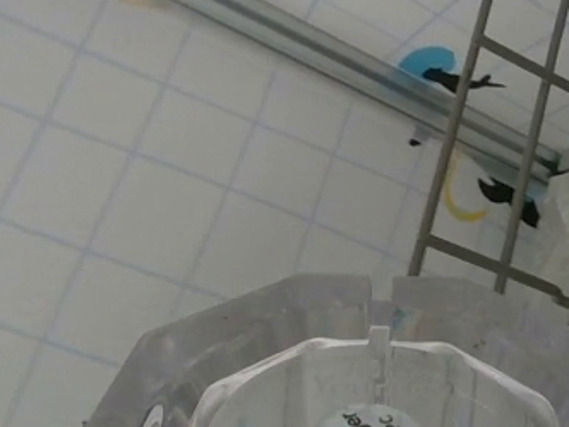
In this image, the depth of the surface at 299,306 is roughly 10 cm.
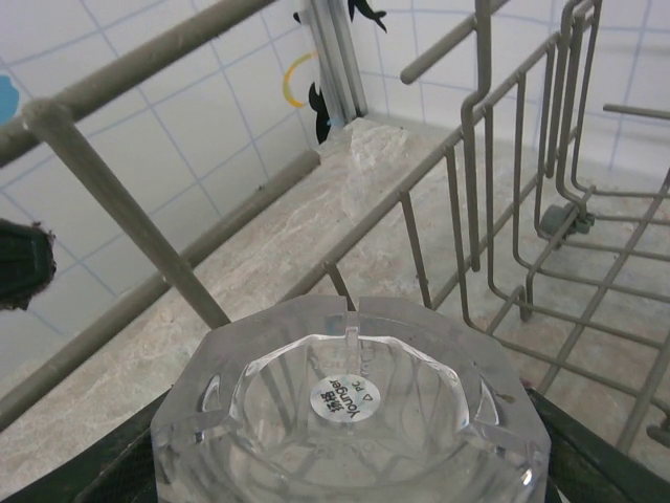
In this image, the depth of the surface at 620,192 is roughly 31 cm.
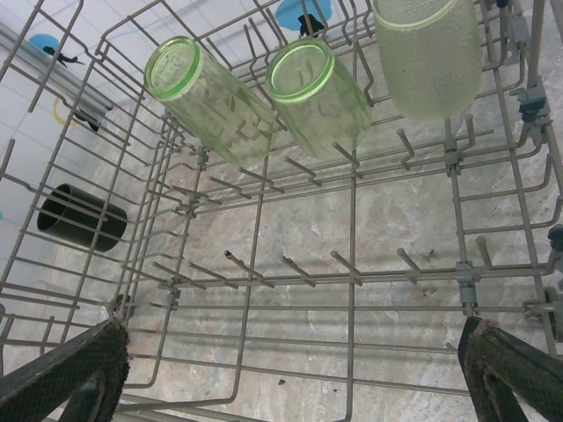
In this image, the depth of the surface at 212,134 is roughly 35 cm.
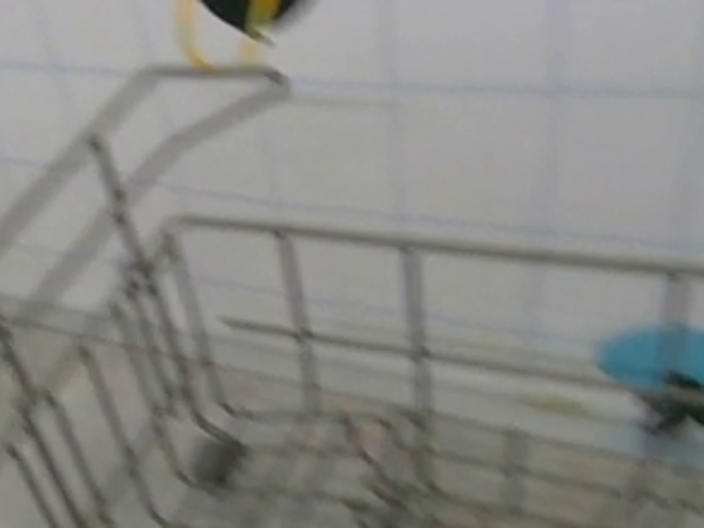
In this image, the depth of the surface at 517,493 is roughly 51 cm.
